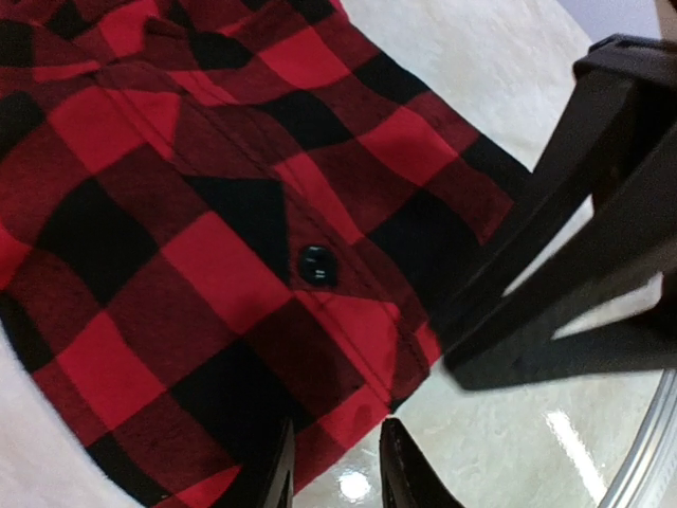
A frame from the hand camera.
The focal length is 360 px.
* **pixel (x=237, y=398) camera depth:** 11.7 cm.
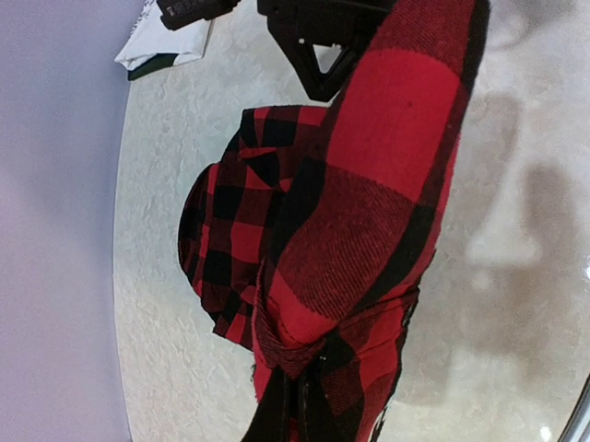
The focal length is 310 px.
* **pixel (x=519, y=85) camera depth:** 20.7 cm.
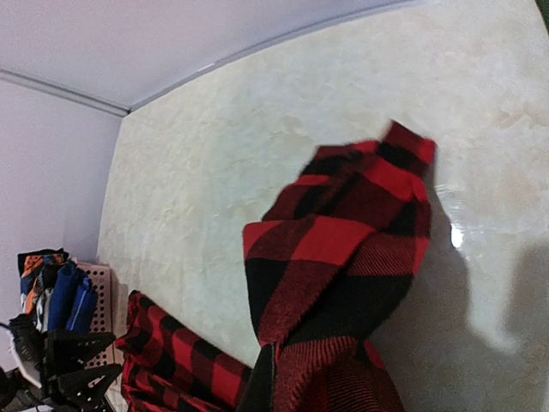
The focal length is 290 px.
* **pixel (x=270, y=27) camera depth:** 31.0 cm.
